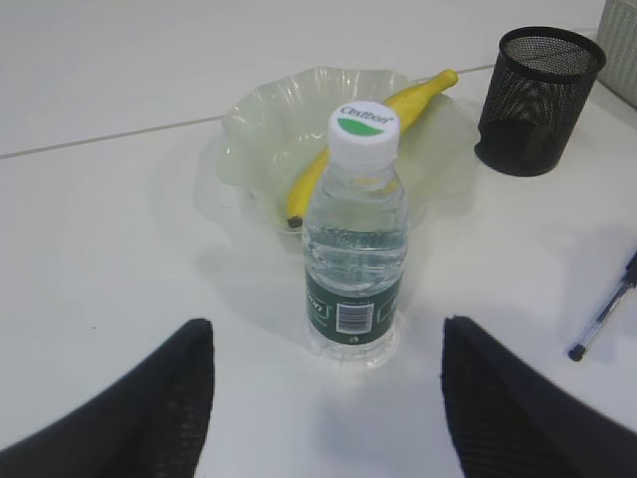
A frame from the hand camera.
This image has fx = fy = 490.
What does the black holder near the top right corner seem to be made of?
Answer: Metal mesh
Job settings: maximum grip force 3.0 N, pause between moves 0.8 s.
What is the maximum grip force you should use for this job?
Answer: The maximum grip force is 3.0 N.
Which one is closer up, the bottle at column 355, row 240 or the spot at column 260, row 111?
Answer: the bottle
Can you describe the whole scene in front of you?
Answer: A clear water bottle with a white cap stands on a white table, in front of a pale green bowl with a banana in it. A black mesh holder sits at the back right, and a thin pen-like object lies near the right edge. Two dark, blurry gripper fingers reach in from the bottom of the view.
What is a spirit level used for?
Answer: A spirit level is used to check whether a surface is perfectly horizontal or vertical.
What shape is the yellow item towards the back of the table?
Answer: Long and slightly curved
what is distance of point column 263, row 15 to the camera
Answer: 668 millimeters
